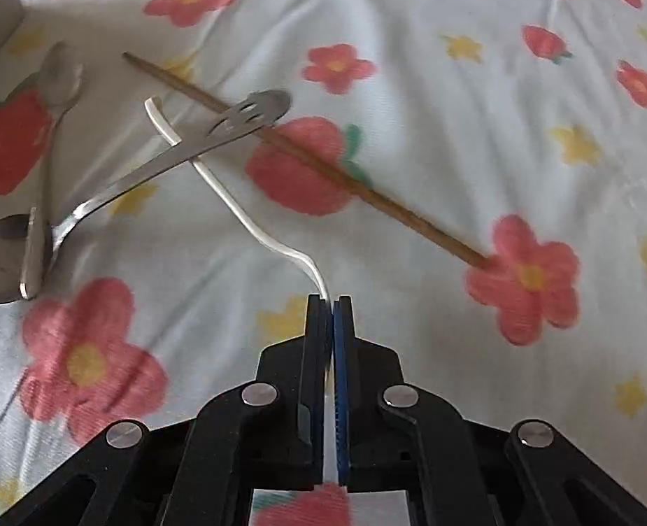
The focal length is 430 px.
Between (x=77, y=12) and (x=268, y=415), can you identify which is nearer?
(x=268, y=415)

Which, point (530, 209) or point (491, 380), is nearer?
point (491, 380)

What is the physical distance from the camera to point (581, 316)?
164mm

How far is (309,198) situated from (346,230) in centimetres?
2.0

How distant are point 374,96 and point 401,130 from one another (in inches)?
0.94

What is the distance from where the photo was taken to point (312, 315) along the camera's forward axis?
115mm

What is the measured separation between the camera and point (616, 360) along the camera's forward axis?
6.18 inches

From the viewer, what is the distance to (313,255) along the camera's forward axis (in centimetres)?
16.8

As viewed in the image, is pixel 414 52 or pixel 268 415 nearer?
pixel 268 415

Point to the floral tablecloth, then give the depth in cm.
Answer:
(401, 11), 22.3 cm

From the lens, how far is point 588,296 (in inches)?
6.57

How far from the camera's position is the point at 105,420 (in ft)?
0.463

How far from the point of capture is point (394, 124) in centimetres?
19.2

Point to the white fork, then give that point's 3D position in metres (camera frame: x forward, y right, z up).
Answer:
[233,196], at (0.175, -0.037, 0.027)

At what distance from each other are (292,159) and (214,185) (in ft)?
0.116

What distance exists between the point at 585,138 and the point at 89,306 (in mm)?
255

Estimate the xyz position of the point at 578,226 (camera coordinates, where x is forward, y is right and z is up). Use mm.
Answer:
(178, 121, 14)

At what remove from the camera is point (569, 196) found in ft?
0.603

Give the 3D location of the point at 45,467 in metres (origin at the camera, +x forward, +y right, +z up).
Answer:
(0.131, -0.109, -0.086)
